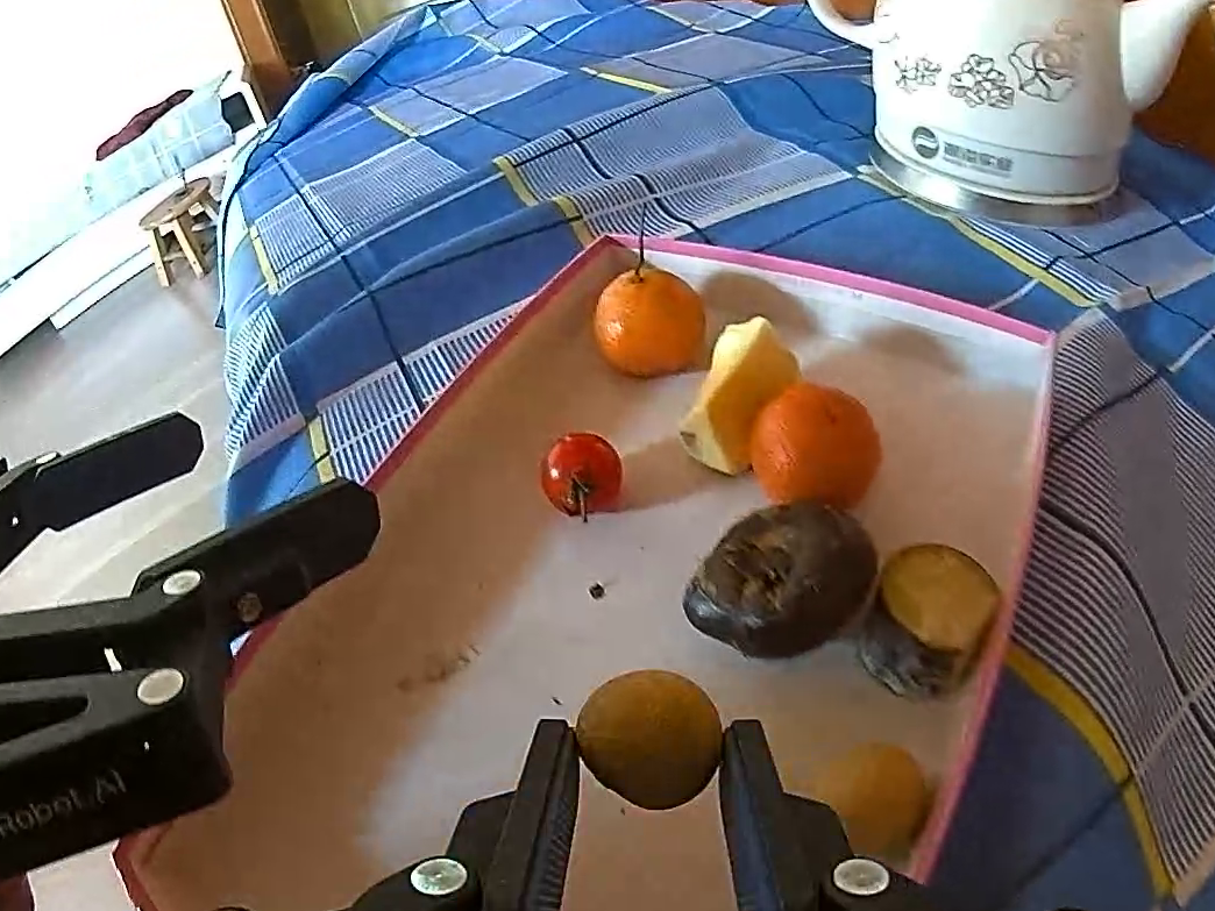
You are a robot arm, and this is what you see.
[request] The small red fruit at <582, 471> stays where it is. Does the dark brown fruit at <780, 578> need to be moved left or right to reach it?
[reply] Left
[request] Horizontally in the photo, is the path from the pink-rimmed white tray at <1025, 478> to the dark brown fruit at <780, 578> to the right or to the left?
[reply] Left
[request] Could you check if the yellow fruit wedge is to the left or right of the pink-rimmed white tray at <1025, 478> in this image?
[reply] Left
